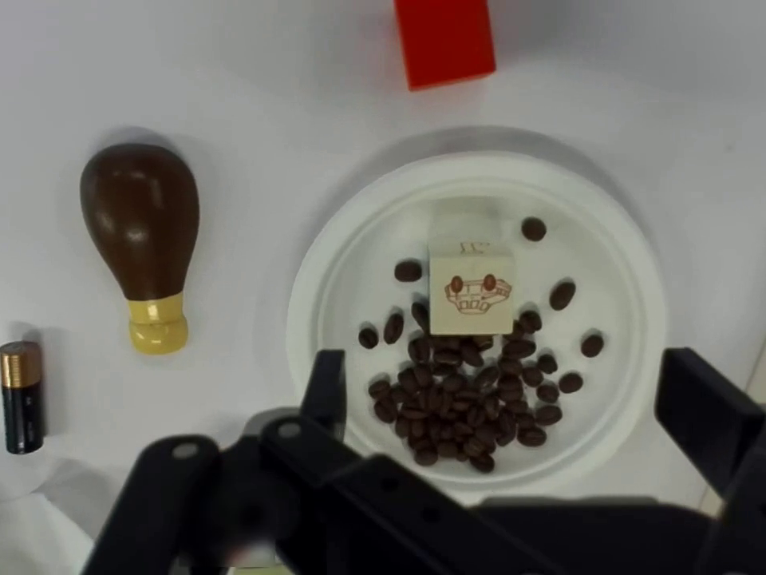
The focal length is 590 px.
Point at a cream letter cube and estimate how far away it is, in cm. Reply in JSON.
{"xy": [472, 294], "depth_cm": 20.7}
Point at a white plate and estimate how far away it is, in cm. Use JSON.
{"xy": [316, 303], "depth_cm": 23.5}
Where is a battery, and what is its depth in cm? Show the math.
Location: (23, 398)
Opposite edges: (19, 341), (27, 452)
Size in the image = sqrt((27 - 19)**2 + (452 - 341)**2) = 111 px
Physical size ~ 4.9 cm
Distance from the camera = focal length * physical size / size in the image = 590 * 4.9 / 111 = 26.0 cm
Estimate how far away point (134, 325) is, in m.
0.238
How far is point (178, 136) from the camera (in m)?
0.226
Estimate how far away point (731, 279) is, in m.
0.234
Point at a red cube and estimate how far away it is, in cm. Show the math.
Location: (444, 45)
Opposite edges: (401, 46), (491, 33)
Size in the image = sqrt((491 - 401)**2 + (46 - 33)**2) = 91 px
Physical size ~ 2.9 cm
Distance from the camera = focal length * physical size / size in the image = 590 * 2.9 / 91 = 18.8 cm
